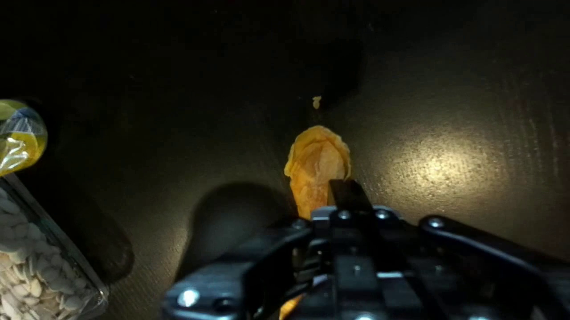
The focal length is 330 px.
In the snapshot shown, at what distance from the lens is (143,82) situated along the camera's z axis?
9.59 inches

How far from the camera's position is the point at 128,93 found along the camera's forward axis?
24.8cm

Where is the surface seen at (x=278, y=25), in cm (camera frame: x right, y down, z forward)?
(-0.6, -9.2, 21.9)

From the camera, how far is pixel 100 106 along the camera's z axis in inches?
9.99

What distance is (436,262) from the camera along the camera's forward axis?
3.60 inches

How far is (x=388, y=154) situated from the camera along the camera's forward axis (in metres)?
0.240

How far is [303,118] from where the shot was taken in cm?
23.8

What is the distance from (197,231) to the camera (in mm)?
282

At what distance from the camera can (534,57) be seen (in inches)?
8.20

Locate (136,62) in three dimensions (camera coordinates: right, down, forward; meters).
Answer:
(-0.110, -0.073, 0.239)

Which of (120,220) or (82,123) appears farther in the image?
(120,220)

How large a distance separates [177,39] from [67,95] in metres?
0.103

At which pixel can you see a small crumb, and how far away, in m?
[317,102], 0.233 m

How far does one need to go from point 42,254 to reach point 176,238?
0.377 feet

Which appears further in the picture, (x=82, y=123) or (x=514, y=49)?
(x=82, y=123)

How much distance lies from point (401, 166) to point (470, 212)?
0.214 feet

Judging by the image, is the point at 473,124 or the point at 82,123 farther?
the point at 82,123

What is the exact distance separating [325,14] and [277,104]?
0.068 m
